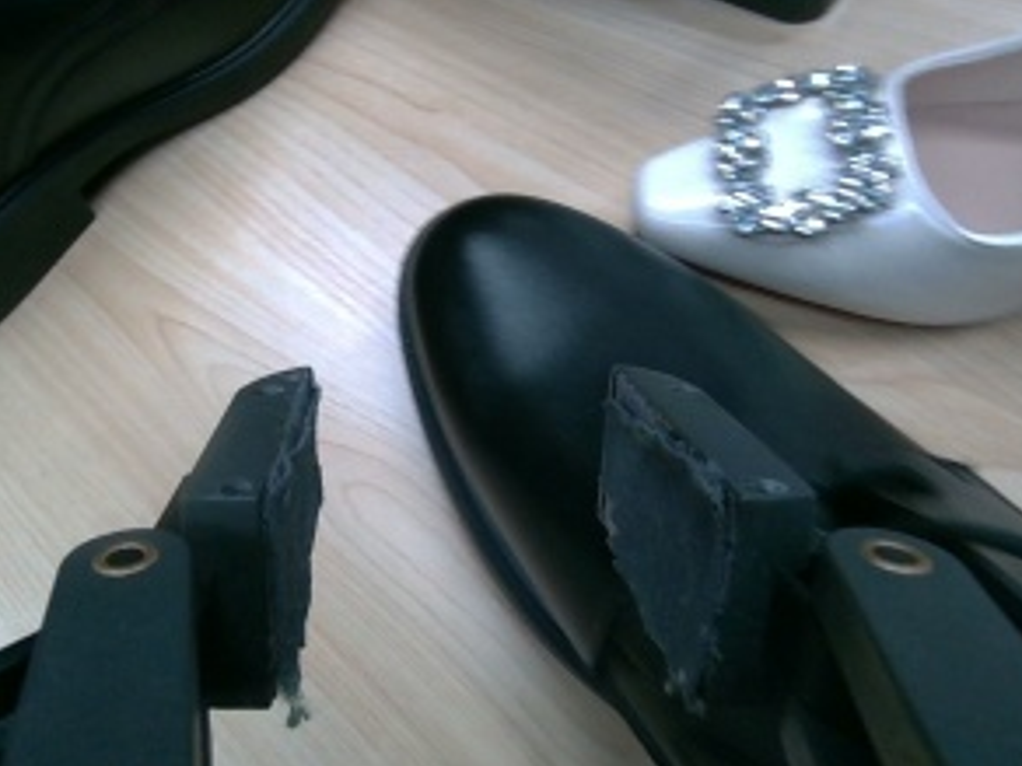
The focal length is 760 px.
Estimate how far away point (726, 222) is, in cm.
20.7
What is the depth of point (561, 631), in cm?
18.2
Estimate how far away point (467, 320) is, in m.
0.199
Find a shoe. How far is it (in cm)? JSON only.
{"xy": [918, 197], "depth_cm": 18.6}
